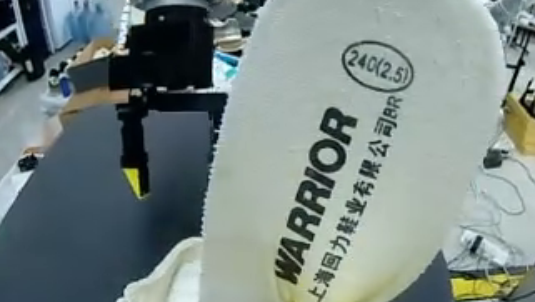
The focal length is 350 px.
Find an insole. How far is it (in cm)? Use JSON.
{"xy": [359, 125], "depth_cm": 8.8}
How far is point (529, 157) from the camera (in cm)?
198.4
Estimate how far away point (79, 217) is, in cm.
44.3
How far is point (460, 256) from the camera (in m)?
1.38
